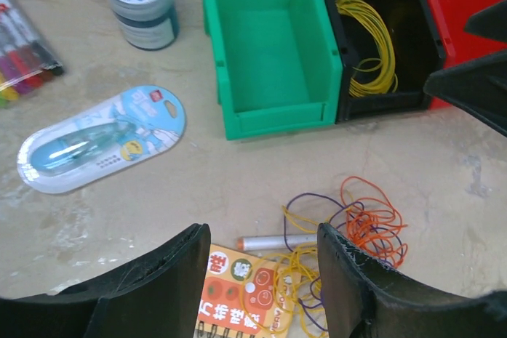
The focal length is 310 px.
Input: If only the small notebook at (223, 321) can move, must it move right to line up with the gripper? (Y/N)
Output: Y.
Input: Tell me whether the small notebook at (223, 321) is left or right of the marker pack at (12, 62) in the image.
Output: Right.
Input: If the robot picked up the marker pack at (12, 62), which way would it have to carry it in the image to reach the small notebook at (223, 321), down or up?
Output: Down.
